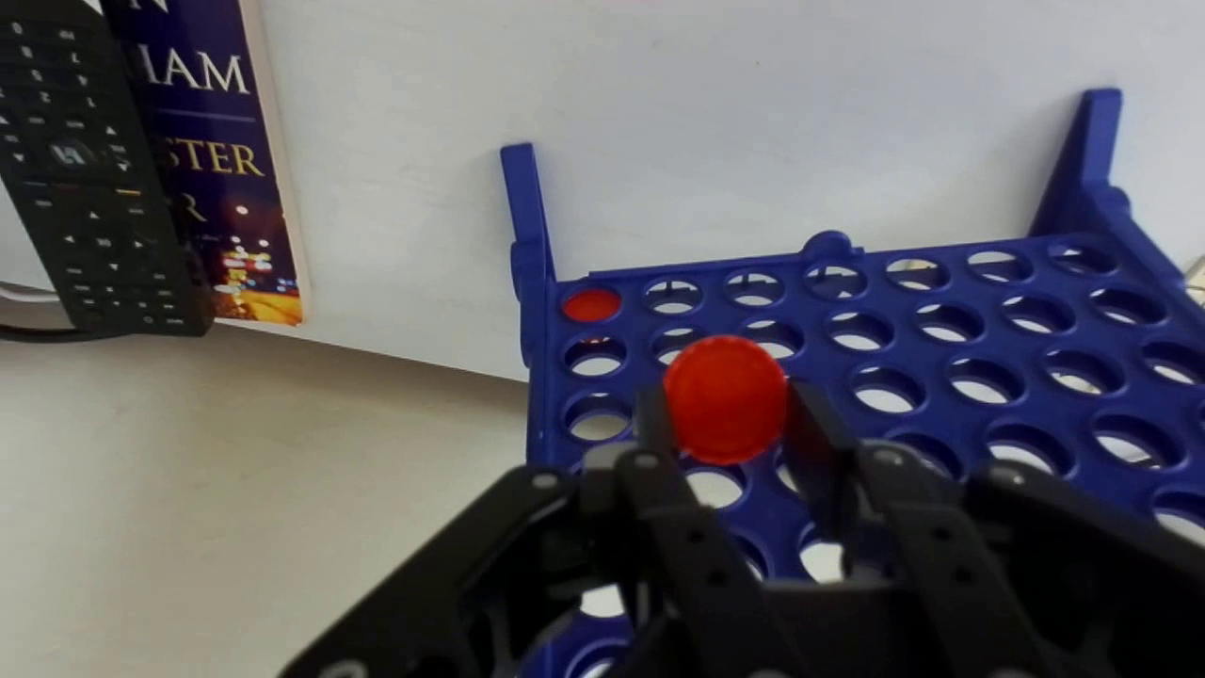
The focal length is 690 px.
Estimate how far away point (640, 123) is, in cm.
30.9
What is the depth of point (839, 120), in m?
0.313
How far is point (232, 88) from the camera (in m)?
0.262
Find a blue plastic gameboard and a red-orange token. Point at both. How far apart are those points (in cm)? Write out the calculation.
Blue plastic gameboard: pixel (1010, 349), depth ≈ 25.5 cm
Red-orange token: pixel (726, 379), depth ≈ 16.2 cm
Difference across the image ≈ 12.1 cm
Depth difference = 25.5 - 16.2 = 9.3 cm
Distance = √(difference across the image² + depth difference²) = √(12.1² + 9.3²) = 15.3 cm
